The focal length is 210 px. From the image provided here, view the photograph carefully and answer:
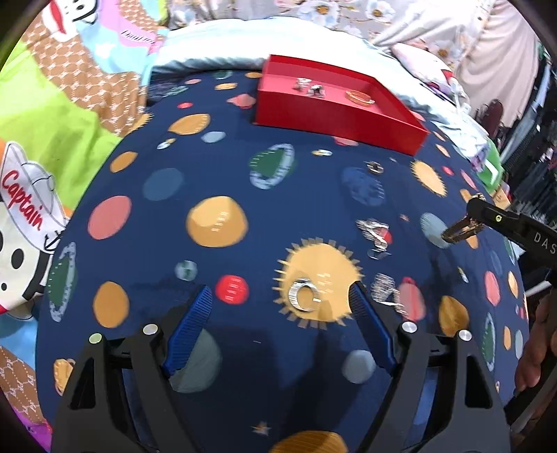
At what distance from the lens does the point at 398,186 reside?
0.224m

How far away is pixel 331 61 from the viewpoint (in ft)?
1.327

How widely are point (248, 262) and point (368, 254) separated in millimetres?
100

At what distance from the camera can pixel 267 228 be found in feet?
0.552

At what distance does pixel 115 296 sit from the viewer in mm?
118

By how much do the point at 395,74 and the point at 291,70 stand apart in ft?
1.722

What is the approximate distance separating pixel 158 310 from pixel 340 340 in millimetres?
126

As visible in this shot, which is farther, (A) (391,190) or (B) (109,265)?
(A) (391,190)

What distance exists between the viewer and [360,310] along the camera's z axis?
95 mm

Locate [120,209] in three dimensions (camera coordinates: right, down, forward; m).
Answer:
(-0.144, -0.016, 0.156)

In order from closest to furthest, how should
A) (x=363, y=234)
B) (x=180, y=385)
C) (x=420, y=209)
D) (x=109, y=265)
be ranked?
(x=180, y=385), (x=109, y=265), (x=363, y=234), (x=420, y=209)

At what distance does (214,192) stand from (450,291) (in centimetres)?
25.2

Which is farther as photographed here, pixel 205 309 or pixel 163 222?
pixel 163 222

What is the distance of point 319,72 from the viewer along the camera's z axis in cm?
36.3

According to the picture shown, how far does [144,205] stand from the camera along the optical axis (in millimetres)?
162

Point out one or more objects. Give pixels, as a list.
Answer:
- silver ring [302,293]

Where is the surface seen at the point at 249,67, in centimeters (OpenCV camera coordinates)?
(-6.3, -34.2, 36.7)

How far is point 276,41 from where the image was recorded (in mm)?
466
